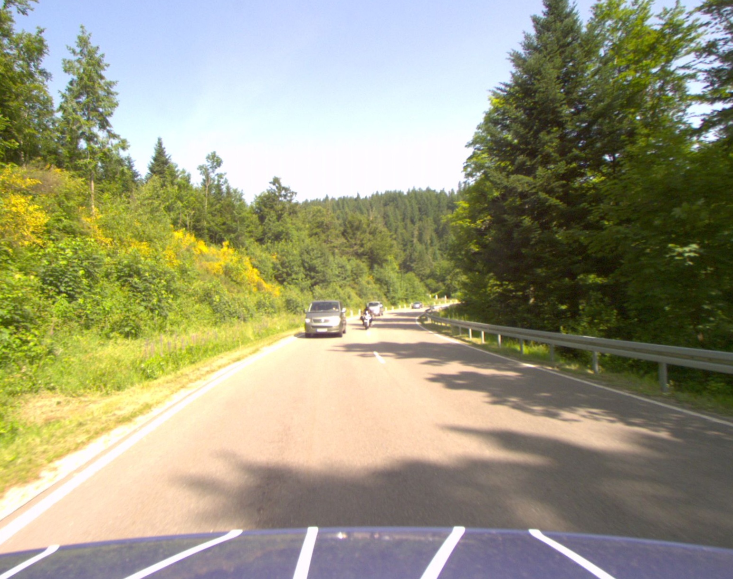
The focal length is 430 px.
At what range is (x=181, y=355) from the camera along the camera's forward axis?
13.7 meters

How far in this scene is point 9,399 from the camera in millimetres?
7328

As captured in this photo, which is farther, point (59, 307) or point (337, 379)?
point (59, 307)

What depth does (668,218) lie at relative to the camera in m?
10.8

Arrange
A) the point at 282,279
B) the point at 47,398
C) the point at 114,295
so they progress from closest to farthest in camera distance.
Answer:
1. the point at 47,398
2. the point at 114,295
3. the point at 282,279

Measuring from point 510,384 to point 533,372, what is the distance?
2.07 meters

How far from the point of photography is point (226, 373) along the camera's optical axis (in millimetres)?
10844

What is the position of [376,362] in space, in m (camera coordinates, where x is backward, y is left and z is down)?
(-12.86, -0.16, 2.16)

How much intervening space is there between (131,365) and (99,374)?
766 millimetres

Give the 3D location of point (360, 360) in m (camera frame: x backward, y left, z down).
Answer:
(-13.17, 0.31, 2.19)

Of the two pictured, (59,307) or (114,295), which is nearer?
(59,307)

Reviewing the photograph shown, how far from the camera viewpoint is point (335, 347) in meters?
17.4

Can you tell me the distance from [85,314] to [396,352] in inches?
403

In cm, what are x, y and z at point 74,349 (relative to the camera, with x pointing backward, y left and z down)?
(-1029, 765, 155)

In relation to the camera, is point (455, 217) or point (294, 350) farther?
point (455, 217)

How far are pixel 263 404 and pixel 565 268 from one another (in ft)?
59.6

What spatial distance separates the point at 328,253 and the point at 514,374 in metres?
58.5

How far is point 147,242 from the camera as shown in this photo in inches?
1018

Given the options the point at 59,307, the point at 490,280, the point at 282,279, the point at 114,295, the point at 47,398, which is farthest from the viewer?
the point at 282,279

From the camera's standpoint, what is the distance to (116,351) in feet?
33.5

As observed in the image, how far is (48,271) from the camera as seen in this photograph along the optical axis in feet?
38.0

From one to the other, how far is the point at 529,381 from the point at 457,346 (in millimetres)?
7520

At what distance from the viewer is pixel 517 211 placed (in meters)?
24.0
